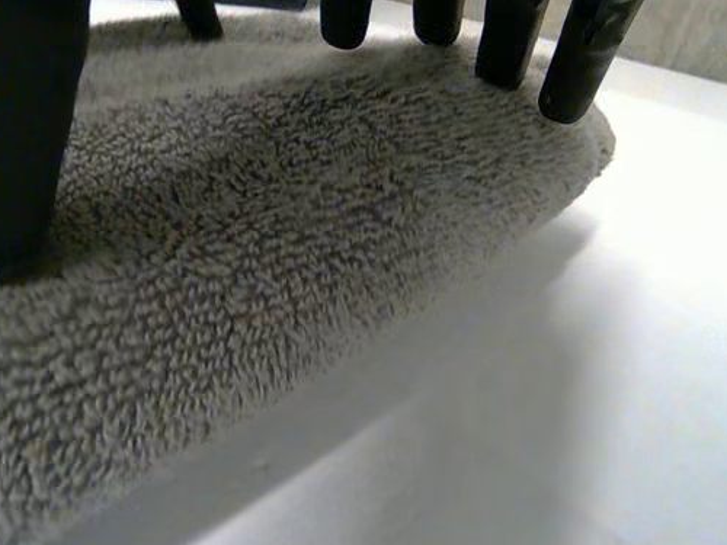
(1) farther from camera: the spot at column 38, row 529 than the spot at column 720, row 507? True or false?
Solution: false
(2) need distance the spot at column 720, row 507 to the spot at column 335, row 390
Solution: 8.8 cm
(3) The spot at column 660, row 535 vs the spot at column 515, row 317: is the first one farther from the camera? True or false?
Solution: false
